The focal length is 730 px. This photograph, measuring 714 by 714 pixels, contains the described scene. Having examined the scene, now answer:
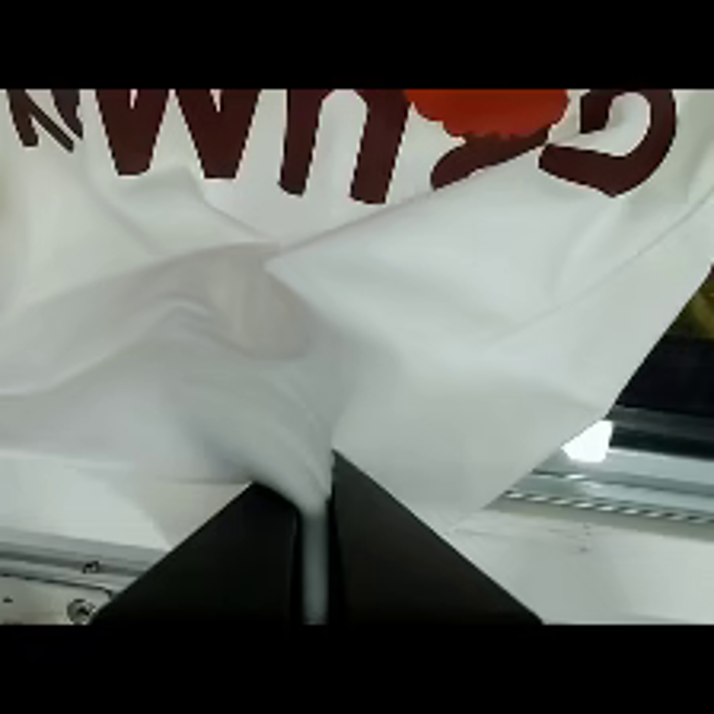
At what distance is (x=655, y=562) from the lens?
16.23 inches

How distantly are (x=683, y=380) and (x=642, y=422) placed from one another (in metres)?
0.029

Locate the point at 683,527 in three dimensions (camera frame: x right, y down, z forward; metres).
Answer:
(0.204, 0.073, 0.401)

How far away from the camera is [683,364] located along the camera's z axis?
356 mm

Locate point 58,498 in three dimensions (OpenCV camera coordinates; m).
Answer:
(-0.150, 0.063, 0.438)

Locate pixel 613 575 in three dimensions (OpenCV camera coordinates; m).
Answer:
(0.174, 0.104, 0.419)

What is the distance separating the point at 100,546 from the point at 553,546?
268 mm

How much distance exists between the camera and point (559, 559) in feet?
1.376

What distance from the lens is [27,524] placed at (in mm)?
457

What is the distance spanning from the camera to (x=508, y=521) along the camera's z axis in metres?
0.413

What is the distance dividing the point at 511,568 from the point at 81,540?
0.259m

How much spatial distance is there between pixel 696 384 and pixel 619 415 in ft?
0.125

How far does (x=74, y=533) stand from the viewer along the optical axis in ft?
1.469

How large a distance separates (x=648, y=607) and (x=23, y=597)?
384 mm

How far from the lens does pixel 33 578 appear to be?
0.467 meters

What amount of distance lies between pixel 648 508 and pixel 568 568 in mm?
57

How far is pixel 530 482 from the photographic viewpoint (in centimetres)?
40.2

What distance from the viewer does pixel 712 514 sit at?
1.295ft
